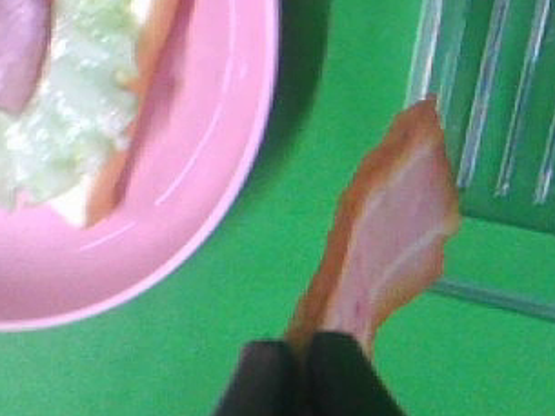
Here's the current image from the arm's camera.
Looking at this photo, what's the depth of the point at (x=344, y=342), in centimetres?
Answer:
about 11.7 cm
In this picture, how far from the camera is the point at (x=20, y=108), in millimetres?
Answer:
about 266 mm
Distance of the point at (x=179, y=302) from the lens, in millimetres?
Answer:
about 304 mm
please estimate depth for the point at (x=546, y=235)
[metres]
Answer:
about 0.268 m
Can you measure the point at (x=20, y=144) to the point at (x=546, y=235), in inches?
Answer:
about 6.2 in
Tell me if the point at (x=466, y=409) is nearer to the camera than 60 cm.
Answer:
yes
